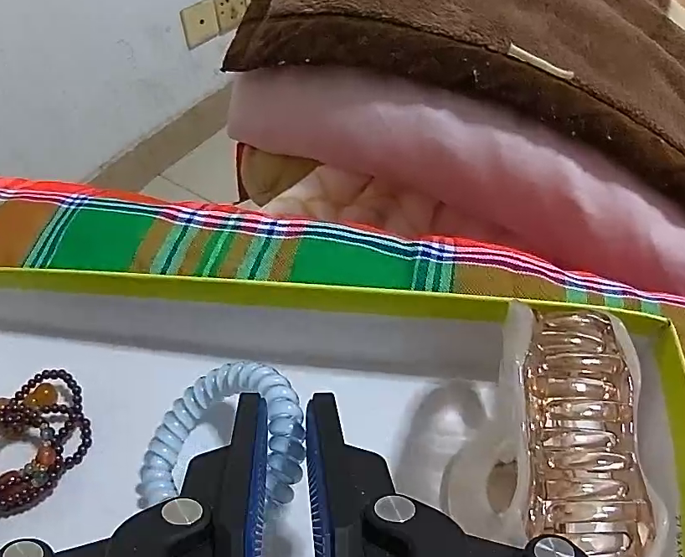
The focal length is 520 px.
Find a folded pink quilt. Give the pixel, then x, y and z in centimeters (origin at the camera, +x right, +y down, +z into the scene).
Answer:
[453,155], at (6.1, -6.7, 27.2)

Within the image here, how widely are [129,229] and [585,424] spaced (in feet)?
0.606

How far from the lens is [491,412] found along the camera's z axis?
0.492ft

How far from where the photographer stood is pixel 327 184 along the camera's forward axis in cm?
33.2

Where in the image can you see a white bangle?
(470,456)

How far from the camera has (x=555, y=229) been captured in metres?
0.262

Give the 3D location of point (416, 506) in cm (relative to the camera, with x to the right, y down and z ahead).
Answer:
(1.3, 3.8, 8.0)

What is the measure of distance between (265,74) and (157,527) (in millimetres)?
314

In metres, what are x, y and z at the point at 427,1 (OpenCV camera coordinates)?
(0.058, -0.173, 0.289)

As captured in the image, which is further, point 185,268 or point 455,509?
point 185,268

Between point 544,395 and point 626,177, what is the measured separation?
19.9 centimetres

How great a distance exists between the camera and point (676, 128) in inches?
10.25

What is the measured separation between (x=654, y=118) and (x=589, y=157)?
59 millimetres

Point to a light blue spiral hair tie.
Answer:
(202, 423)

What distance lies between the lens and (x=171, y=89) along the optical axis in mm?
961

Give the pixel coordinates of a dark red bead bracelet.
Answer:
(26, 448)

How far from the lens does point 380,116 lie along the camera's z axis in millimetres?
286

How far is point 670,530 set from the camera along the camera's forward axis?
10.7 centimetres

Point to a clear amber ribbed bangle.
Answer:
(579, 440)

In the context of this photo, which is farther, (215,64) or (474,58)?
(215,64)

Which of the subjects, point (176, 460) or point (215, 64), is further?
point (215, 64)

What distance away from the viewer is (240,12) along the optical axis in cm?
100.5
